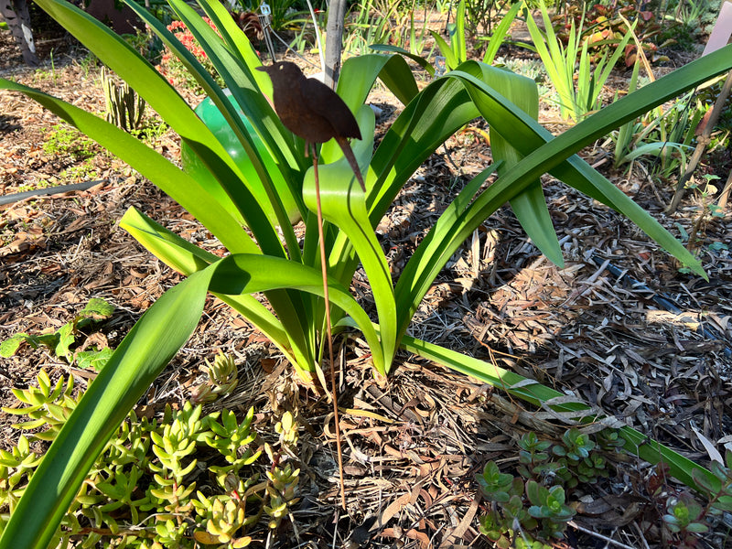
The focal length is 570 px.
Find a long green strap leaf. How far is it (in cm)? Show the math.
Position in the image: (358, 232)
Endpoints: (360, 110), (385, 373)
Apparent size = √((385 − 360)² + (373 − 110)²) = 264 px
Real size ≈ 32.2 cm
Depth = focal length × real size ÷ apparent size = 570 × 32.2 ÷ 264 = 69.5 cm
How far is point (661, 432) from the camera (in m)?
0.91
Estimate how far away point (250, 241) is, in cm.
79.0
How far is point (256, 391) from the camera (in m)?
0.95
